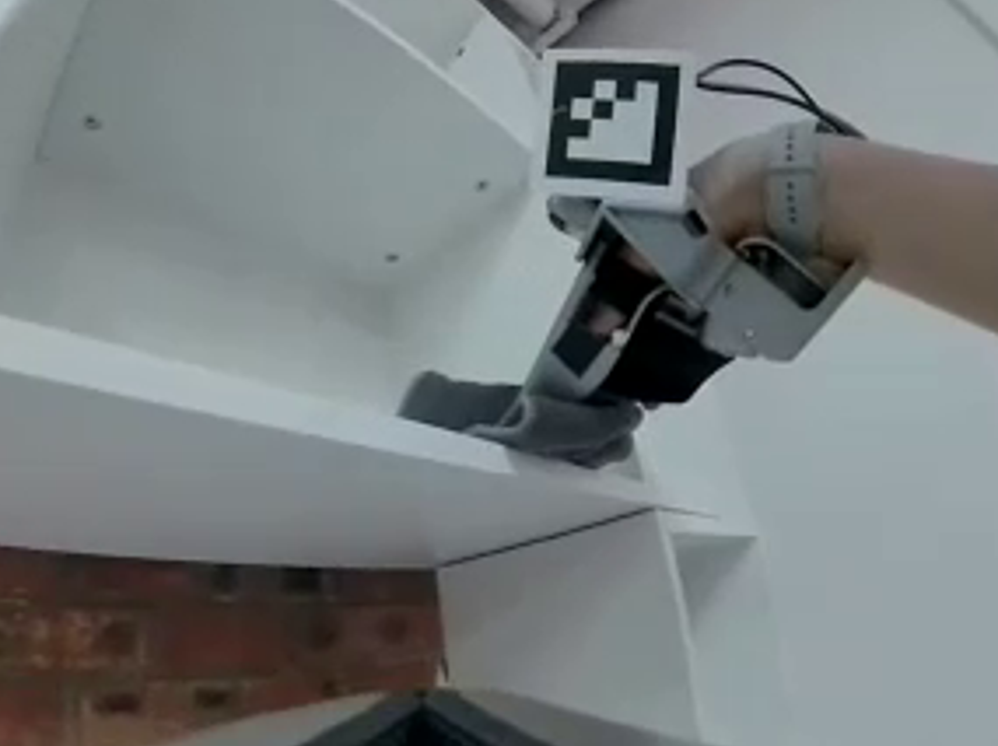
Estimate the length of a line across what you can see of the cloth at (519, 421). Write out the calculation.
Physical size ~ 12.5 cm
Edges: (405, 404), (630, 439)
Size in pixels = sqrt((630 - 405)**2 + (439 - 404)**2) = 228 px
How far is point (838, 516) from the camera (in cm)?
76.7
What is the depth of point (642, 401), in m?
0.271
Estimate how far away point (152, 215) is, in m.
0.419
